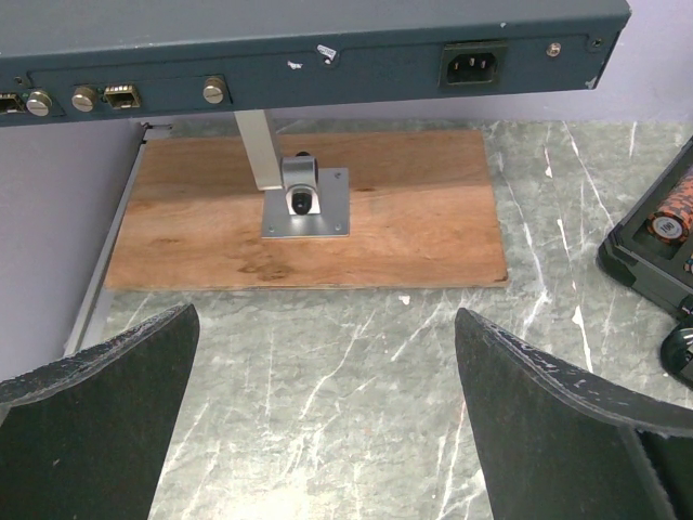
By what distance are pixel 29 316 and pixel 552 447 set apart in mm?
536

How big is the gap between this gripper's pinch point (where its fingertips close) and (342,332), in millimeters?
340

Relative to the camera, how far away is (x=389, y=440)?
428 millimetres

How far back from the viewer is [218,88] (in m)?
0.234

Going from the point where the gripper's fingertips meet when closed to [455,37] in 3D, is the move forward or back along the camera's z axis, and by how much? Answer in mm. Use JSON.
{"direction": "forward", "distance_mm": 73}

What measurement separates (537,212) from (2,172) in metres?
0.563

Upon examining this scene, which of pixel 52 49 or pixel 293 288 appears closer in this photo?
pixel 52 49

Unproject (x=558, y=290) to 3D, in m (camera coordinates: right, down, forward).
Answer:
(0.225, 0.033, 0.496)

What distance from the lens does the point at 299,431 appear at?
0.436 metres

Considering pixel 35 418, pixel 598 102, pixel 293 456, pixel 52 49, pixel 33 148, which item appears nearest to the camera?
pixel 35 418

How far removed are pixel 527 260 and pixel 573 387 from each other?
46.1 centimetres

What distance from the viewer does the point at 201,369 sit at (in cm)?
47.1

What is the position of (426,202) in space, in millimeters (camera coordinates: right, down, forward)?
(93, -68, 548)

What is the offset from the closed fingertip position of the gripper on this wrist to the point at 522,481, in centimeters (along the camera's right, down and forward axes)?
(4.3, 2.6, -5.6)

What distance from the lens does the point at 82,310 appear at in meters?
0.528

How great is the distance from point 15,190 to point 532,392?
20.60 inches

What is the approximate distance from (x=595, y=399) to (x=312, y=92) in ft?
0.690

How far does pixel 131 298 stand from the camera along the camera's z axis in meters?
0.516

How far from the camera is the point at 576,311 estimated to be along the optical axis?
1.585 feet

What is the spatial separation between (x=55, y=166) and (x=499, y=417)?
555 millimetres

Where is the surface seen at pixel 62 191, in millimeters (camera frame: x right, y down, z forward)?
(-320, -77, 520)

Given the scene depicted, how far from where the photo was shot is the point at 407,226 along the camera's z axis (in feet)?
1.744

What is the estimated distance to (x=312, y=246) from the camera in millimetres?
524

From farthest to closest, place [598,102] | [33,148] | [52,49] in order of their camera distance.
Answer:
[598,102] > [33,148] > [52,49]

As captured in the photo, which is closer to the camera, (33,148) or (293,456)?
(293,456)

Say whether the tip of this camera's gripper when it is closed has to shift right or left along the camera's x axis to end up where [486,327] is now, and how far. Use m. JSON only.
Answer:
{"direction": "right", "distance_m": 0.044}
